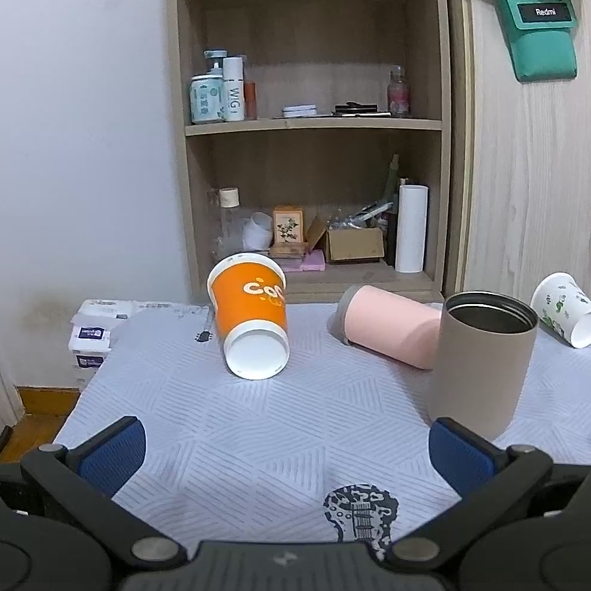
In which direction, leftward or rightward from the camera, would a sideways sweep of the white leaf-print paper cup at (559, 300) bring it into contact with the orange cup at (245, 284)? leftward
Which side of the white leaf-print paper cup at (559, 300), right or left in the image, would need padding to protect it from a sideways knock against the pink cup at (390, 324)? left
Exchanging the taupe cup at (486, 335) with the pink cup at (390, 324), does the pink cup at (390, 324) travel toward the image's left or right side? right
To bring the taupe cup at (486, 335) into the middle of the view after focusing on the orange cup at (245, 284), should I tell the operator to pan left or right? right
